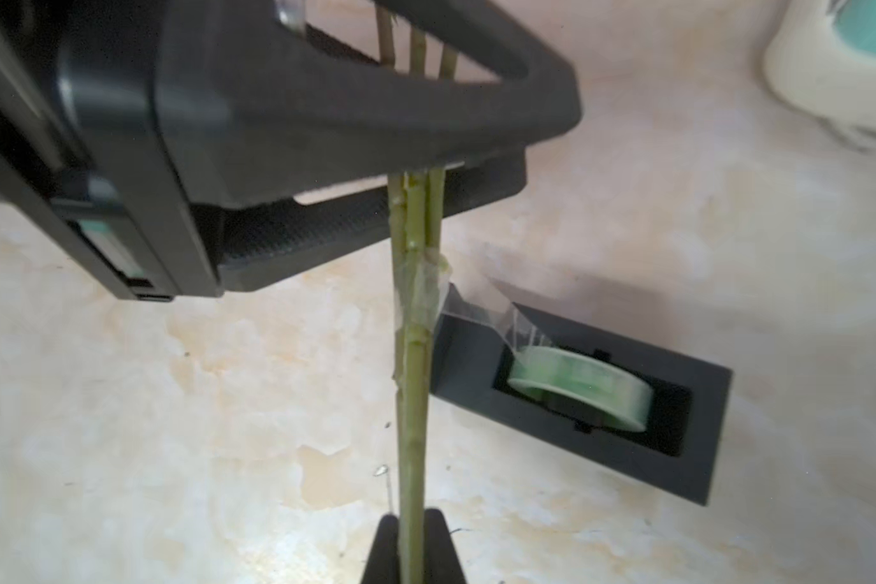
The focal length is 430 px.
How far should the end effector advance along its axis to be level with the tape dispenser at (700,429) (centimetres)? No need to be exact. 5 centimetres
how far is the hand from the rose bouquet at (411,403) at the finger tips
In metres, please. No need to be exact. 0.04 metres
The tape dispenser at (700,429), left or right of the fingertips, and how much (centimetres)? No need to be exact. right: 9 centimetres
